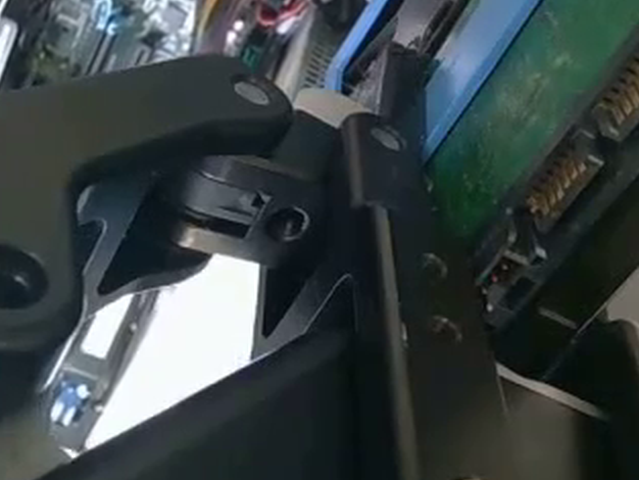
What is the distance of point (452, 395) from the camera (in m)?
0.076

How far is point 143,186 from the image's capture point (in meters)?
0.102

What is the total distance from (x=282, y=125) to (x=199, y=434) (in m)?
0.054

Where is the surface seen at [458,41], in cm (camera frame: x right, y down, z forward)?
(2.5, -3.5, 14.1)

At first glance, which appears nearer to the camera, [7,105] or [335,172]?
[7,105]

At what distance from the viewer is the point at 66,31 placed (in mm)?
436

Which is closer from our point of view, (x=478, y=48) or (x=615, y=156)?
(x=615, y=156)

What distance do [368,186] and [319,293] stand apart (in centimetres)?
1.5

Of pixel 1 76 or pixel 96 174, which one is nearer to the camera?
pixel 96 174

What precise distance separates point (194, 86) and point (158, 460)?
5.5cm

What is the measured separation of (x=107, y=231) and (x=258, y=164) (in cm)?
2.1

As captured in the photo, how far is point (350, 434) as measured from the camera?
77 millimetres

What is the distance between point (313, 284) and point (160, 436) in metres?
0.040

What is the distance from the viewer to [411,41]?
0.162 meters

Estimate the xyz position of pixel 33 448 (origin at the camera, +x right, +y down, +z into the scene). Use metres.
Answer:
(-0.023, 0.017, 0.072)

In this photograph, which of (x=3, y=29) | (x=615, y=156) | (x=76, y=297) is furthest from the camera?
(x=3, y=29)

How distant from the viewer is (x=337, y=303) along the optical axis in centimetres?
9.7

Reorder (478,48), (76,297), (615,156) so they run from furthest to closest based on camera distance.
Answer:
(478,48) > (615,156) > (76,297)

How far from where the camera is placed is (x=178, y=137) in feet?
0.326

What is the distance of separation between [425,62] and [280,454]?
9.5 cm

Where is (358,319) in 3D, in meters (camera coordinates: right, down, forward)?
(0.004, 0.008, 0.087)

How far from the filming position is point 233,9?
35.2 cm

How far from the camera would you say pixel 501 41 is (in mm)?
123
